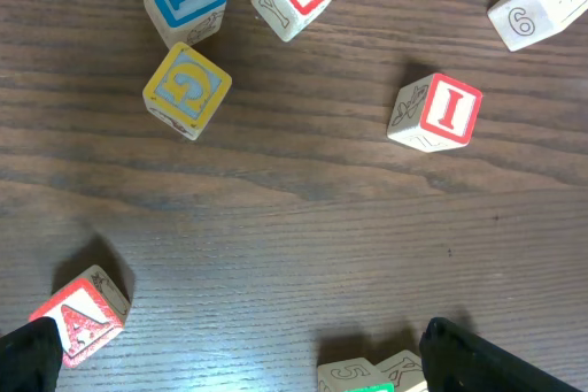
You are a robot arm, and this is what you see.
<question>If the picture stays fixed, which way must the frame move to put the block @ [438, 102] in the centre, right or left?</question>
<answer>Right.</answer>
<question>From which side should air be blown at the block @ [438, 102] to move it toward the photo's middle, right or left?</question>
<answer>Right.</answer>
